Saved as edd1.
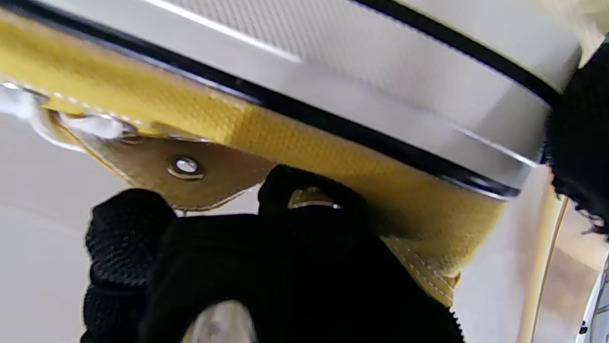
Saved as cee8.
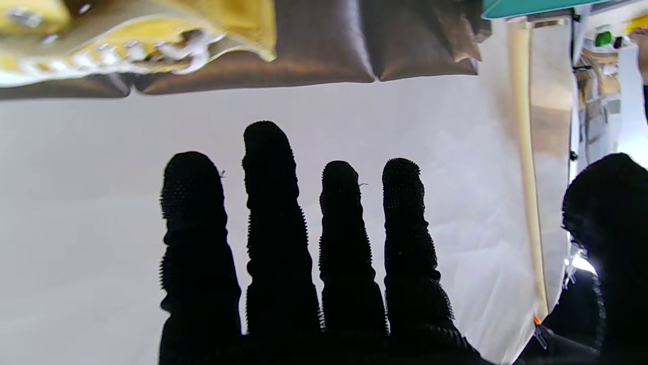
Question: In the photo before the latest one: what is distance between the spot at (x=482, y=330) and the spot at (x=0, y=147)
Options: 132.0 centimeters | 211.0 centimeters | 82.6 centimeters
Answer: 82.6 centimeters

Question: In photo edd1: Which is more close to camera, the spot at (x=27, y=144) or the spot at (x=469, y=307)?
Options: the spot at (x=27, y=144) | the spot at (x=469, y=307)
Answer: the spot at (x=27, y=144)

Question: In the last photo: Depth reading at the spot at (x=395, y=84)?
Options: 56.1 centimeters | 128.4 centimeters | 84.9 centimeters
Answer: 56.1 centimeters

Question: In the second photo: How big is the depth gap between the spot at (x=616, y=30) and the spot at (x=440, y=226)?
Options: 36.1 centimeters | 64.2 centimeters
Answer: 64.2 centimeters

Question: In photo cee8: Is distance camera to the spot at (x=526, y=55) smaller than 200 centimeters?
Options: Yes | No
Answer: Yes

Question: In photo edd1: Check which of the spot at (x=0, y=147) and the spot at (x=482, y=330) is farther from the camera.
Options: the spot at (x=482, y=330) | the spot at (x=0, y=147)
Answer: the spot at (x=482, y=330)

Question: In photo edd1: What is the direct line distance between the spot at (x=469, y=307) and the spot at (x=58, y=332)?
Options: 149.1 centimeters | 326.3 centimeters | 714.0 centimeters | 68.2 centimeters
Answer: 68.2 centimeters

